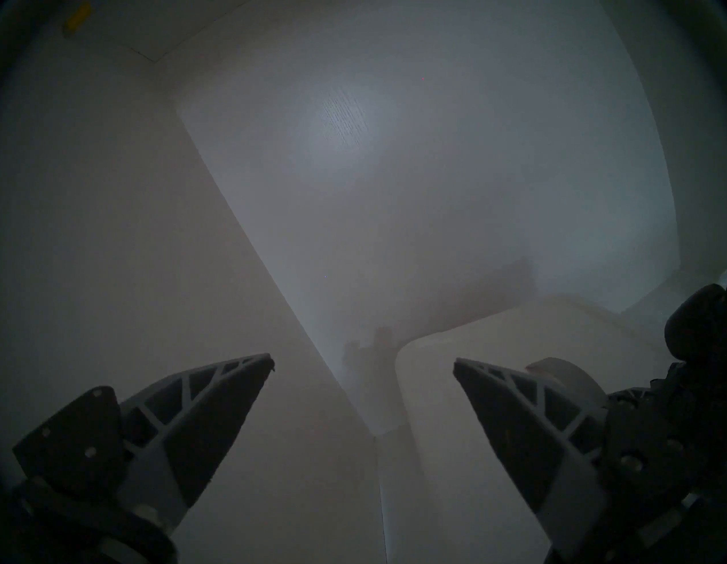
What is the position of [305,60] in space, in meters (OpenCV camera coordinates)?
(-0.100, -0.383, 0.436)

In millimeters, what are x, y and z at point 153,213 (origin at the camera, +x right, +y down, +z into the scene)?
(-246, -81, 296)

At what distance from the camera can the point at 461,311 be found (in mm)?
583

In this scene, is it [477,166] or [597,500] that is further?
[477,166]

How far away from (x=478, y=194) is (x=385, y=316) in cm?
30.1

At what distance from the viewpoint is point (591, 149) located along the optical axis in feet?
1.637

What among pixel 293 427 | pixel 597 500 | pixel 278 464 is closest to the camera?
pixel 597 500

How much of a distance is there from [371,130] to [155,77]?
0.404 metres

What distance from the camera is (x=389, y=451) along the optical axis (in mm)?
607

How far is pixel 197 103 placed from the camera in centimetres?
44.0

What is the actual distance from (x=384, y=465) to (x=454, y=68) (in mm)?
806

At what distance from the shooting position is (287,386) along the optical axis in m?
0.412

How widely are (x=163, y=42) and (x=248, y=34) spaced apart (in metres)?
0.155

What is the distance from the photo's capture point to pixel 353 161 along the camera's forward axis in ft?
1.604

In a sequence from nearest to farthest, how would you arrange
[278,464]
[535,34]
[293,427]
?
[278,464] → [293,427] → [535,34]

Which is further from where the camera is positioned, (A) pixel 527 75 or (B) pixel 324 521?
(A) pixel 527 75

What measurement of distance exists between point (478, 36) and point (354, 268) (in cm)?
49.6

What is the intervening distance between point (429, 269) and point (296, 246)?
0.265 m

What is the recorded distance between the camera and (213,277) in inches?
14.33

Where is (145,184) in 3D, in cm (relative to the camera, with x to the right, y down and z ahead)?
(-26.4, -11.8, 29.9)

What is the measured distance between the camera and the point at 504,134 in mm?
488

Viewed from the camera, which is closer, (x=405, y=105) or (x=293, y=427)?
(x=293, y=427)

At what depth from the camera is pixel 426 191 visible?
511mm
